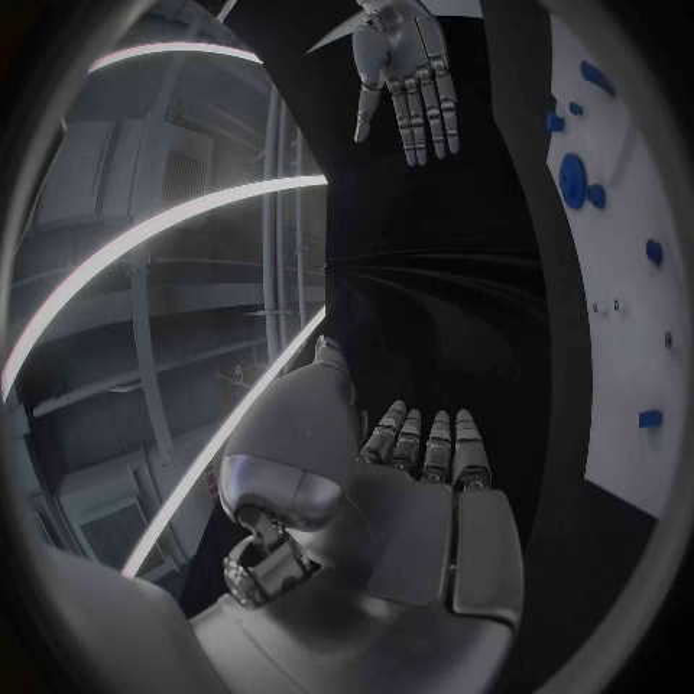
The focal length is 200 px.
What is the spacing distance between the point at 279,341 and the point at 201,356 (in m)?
1.052

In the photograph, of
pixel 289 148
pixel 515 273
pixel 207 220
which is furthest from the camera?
pixel 289 148

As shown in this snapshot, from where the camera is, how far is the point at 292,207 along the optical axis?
2747 millimetres

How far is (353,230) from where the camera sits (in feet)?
4.595

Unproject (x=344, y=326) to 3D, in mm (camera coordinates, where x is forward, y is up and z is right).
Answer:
(1338, 123, -34)

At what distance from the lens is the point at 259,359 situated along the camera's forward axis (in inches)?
100.67

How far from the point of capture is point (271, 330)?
8.257ft

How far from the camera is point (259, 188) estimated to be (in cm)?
145.8

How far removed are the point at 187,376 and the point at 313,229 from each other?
100.33 inches

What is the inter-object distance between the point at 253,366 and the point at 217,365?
0.482 metres

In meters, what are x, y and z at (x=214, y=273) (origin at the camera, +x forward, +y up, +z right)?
(1.970, 0.712, -1.607)

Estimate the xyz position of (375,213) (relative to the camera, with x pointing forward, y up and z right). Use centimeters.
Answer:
(128.8, 77.8, 18.2)

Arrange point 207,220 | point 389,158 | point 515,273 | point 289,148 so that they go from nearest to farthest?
point 515,273
point 389,158
point 207,220
point 289,148

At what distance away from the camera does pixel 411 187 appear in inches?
44.12

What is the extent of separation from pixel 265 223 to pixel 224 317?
3.866 feet

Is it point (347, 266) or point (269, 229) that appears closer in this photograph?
point (347, 266)

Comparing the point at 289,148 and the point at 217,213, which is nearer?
the point at 217,213

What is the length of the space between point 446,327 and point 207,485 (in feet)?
9.608

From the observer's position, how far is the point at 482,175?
84.6 centimetres

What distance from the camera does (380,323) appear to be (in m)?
1.163

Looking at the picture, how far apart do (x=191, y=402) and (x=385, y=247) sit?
248.9 cm

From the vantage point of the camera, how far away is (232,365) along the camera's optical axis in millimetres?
2308

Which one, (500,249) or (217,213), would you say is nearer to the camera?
(500,249)
